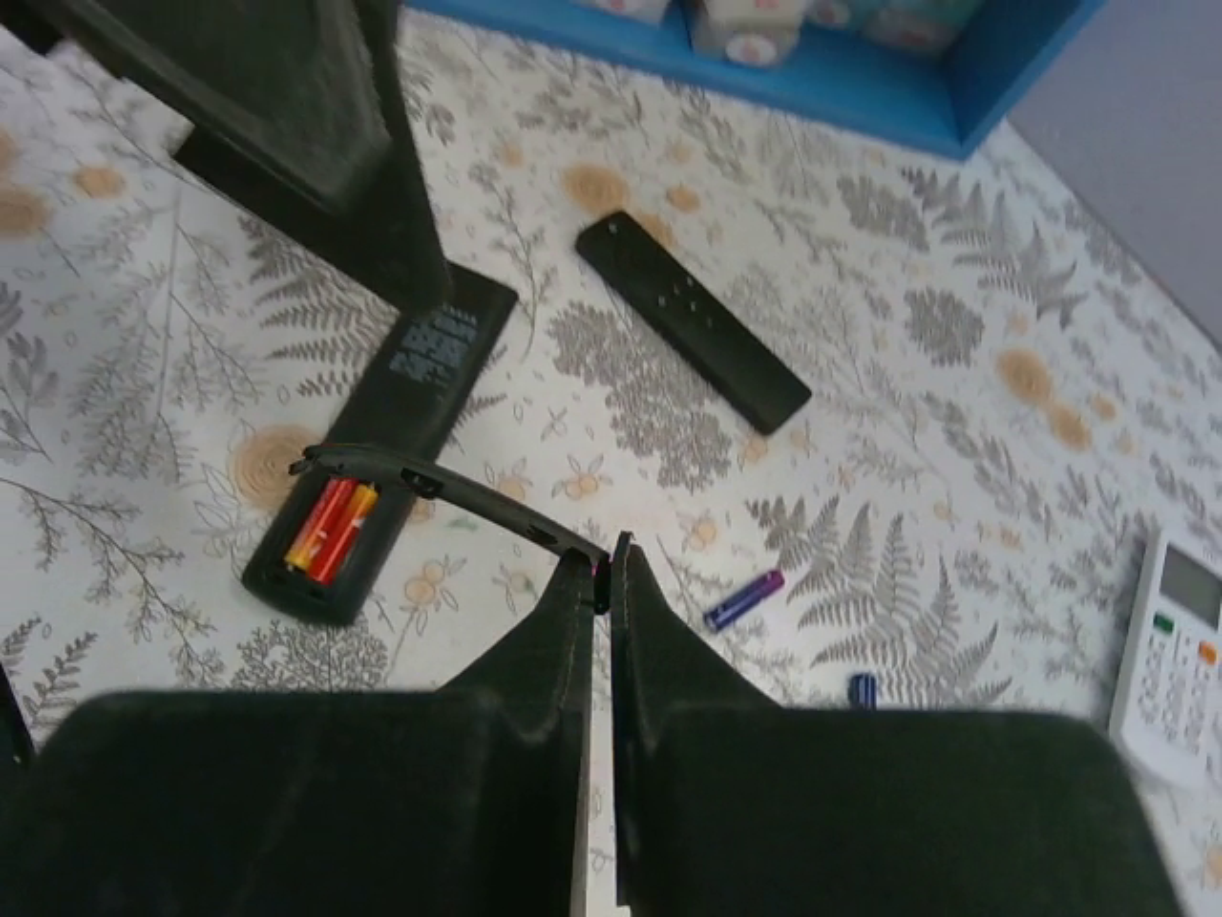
(1) Actual length of the black remote control at column 638, row 268, please.
A. 14.7 cm
B. 24.9 cm
Solution: A
(2) Between the purple battery at column 757, row 591 and the black remote control at column 638, row 268, which is at greater depth?
A. the black remote control
B. the purple battery
Solution: A
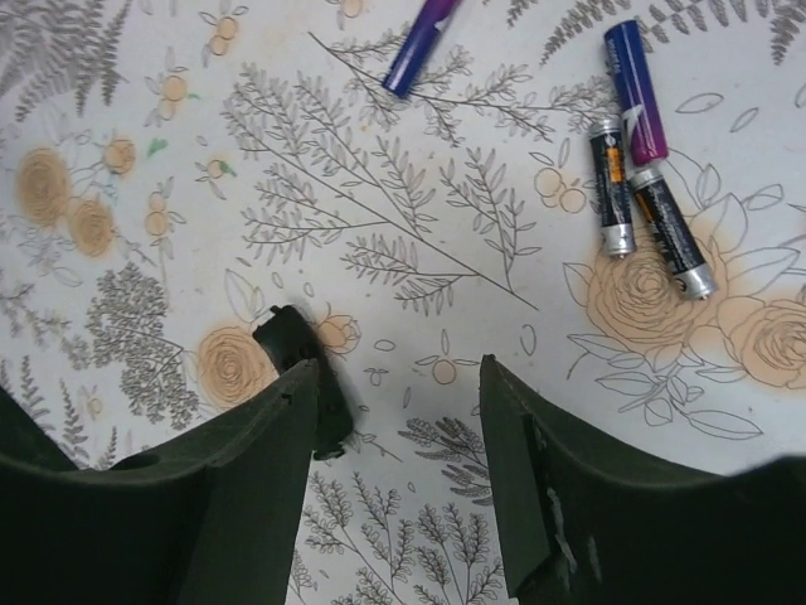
(3) Actual length of the purple battery at column 647, row 148, please.
A. 2.0 cm
B. 9.2 cm
C. 19.7 cm
D. 4.3 cm
Solution: D
(4) Between the curved black battery cover and the purple battery at column 647, row 148, which is at greater depth?
A. the purple battery
B. the curved black battery cover
Solution: B
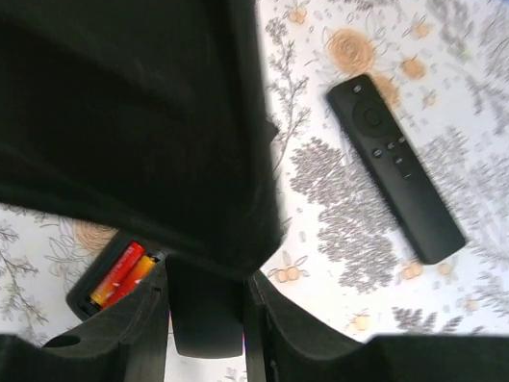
(5) Actual length of the remote, please.
A. 14.8 cm
B. 21.1 cm
C. 30.0 cm
Solution: A
